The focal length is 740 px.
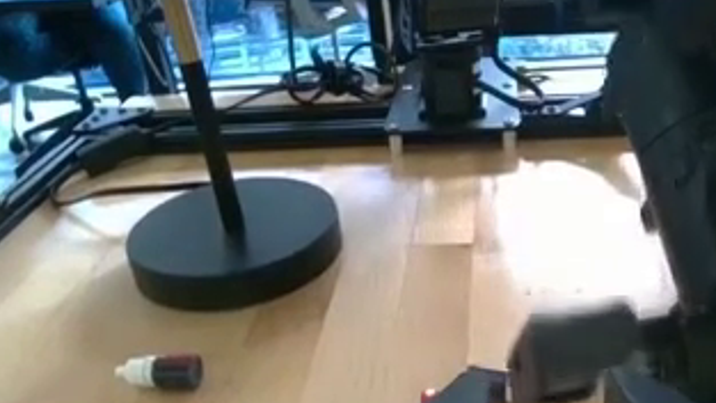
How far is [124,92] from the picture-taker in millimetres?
2675

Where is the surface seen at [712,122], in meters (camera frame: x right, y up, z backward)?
(0.121, 0.027, -0.241)

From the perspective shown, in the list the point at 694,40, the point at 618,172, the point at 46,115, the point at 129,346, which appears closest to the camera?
the point at 694,40

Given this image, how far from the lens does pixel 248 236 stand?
1.812ft

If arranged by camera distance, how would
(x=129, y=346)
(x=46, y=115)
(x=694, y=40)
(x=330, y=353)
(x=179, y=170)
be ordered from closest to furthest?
(x=694, y=40), (x=330, y=353), (x=129, y=346), (x=179, y=170), (x=46, y=115)

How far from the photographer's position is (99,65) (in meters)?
2.64

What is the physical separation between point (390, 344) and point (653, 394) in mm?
380

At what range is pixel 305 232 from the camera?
1.805 ft

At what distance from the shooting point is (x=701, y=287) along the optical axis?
22.9 centimetres

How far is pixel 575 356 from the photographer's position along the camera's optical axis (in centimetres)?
21.6

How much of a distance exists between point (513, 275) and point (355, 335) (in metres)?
0.12

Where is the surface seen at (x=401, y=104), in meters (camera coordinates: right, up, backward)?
(0.047, 0.098, -0.771)

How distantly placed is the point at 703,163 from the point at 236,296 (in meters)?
0.35

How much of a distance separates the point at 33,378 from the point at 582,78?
577 mm

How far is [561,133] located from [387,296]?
0.987 feet

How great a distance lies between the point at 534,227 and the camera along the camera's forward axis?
56.9 centimetres

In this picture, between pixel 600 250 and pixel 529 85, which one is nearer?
pixel 600 250

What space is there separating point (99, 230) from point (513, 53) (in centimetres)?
55.9

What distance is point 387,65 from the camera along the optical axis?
35.29 inches

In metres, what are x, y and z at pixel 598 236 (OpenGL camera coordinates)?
(0.184, -0.027, -0.546)

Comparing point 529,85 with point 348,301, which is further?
point 529,85

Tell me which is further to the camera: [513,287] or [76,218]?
[76,218]

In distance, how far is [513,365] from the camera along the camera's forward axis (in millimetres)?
243
